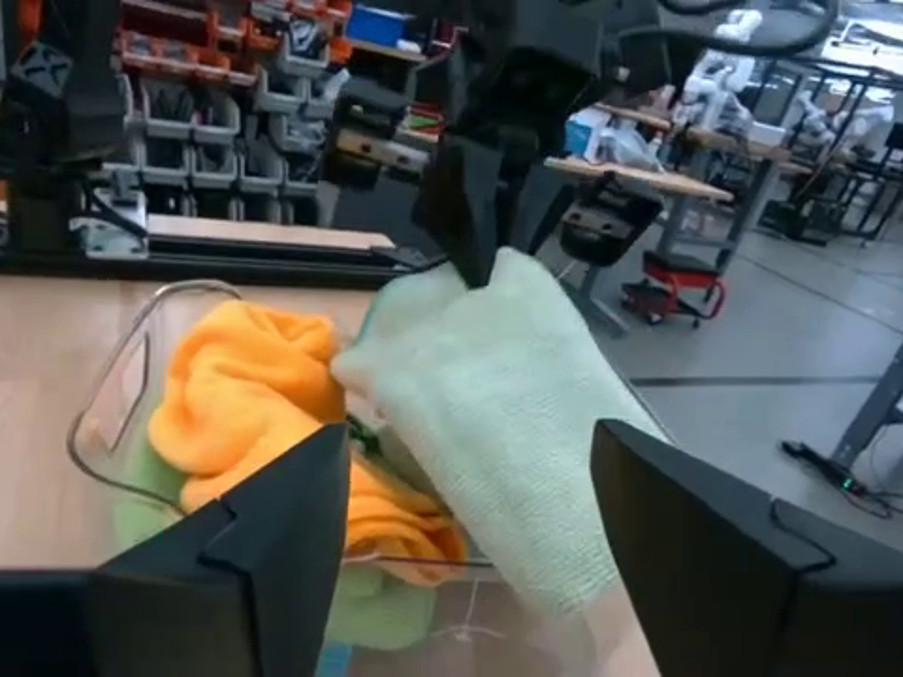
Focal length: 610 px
The cloth located at (476, 365) — how far ahead of the fingertips along the approach axis, in millimetres? Answer: 146 millimetres
Q: lateral offset of the cloth located at (476, 365) from the end effector's fingertips. Measure in millimetres. Answer: Right: 17 millimetres
